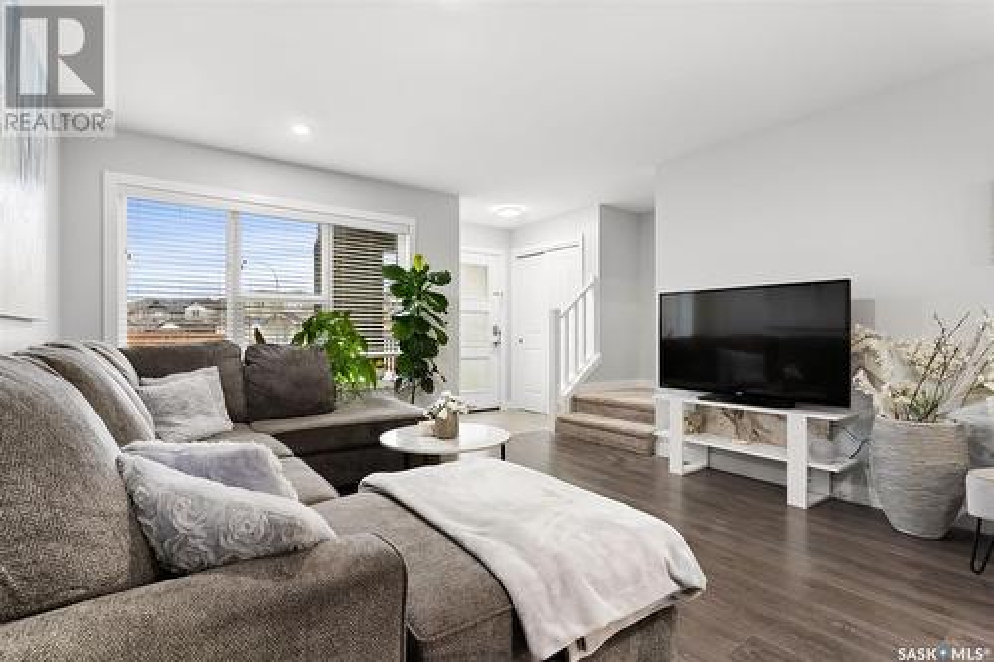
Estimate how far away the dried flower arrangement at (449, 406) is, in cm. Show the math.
Opposite edges: (424, 414), (468, 405)
True size ≈ 25.8 cm
Size in pixels = √((468 - 424)² + (414 - 405)²) = 45 px
Focal length ≈ 480 px
Distance = focal length × true size / size in pixels = 480 × 25.8 / 45 = 275.2 cm
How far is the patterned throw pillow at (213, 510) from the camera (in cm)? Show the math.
Opposite edges: (121, 476), (336, 533)
True size ≈ 41.1 cm
Size in pixels = √((336 - 121)² + (533 - 476)²) = 222 px
Distance = focal length × true size / size in pixels = 480 × 41.1 / 222 = 88.9 cm
